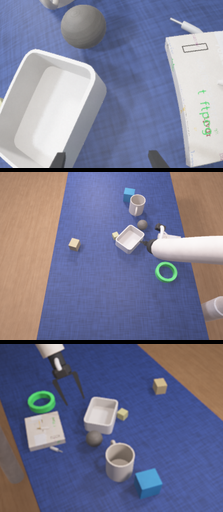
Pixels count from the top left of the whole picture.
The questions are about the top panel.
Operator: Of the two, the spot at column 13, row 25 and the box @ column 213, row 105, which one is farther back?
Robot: The spot at column 13, row 25
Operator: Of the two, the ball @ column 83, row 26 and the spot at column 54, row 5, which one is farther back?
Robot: The spot at column 54, row 5
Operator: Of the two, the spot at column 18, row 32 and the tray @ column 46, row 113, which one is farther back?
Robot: The spot at column 18, row 32
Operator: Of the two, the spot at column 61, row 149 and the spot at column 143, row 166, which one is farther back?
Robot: The spot at column 143, row 166
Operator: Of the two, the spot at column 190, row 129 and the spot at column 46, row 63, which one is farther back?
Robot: The spot at column 46, row 63
